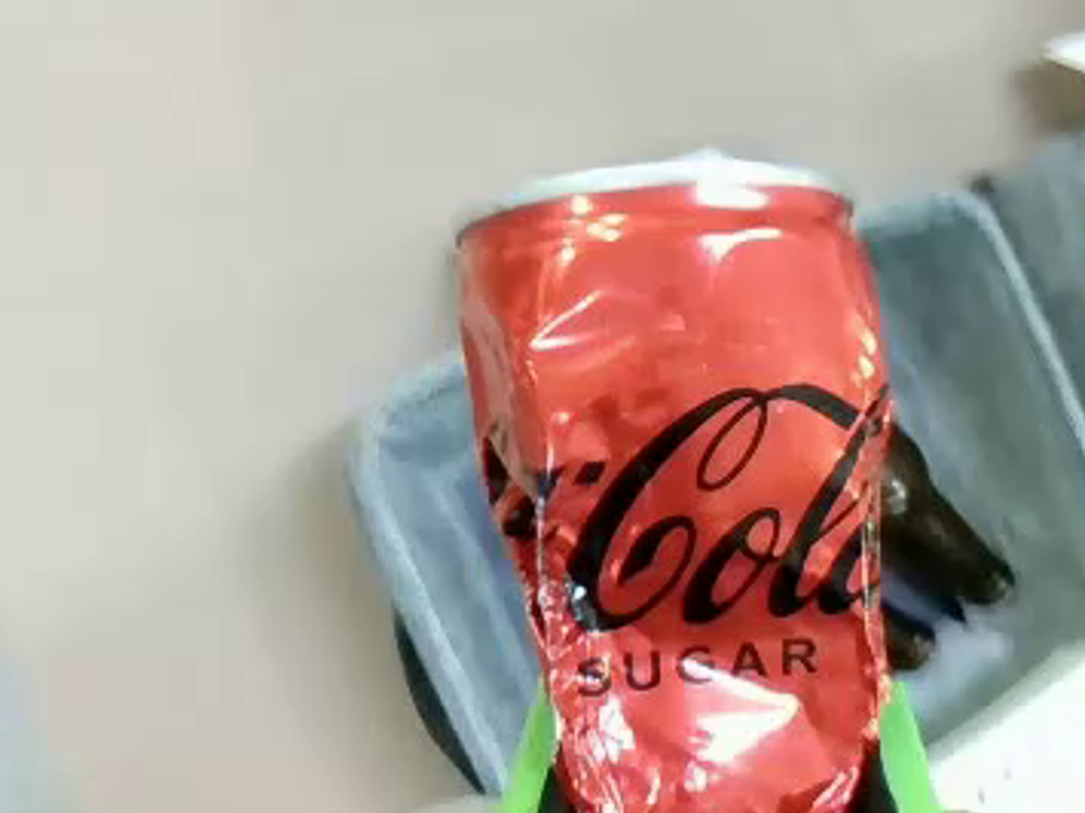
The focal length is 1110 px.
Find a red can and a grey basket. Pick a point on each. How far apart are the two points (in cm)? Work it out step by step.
Red can: pixel (667, 322), depth ≈ 11.9 cm
Grey basket: pixel (997, 429), depth ≈ 50.3 cm
Gap in the image plane ≈ 16.7 cm
Depth gap = 50.3 − 11.9 = 38.4 cm
Distance = √(gap in the image plane² + depth gap²) = √(16.7² + 38.4²) = 41.9 cm
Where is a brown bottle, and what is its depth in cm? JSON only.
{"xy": [930, 545], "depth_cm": 48.1}
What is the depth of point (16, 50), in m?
0.39
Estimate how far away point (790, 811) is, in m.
0.12
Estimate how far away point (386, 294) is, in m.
0.44
